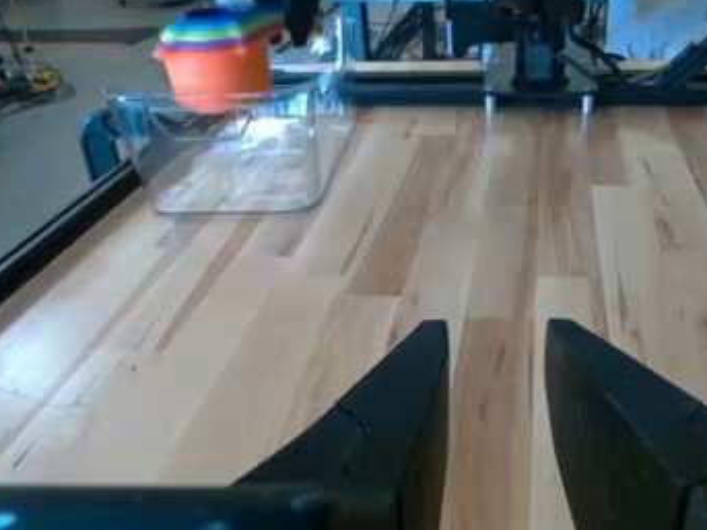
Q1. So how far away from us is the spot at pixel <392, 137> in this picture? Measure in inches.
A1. I'd estimate 27.1 in.

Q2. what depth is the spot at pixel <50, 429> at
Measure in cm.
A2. Somewhere near 38.0 cm.

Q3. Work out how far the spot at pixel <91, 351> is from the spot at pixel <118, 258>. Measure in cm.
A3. It's about 11.3 cm.

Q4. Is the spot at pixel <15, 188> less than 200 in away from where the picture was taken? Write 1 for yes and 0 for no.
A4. 1

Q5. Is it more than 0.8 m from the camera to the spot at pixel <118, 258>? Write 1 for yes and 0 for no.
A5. 0

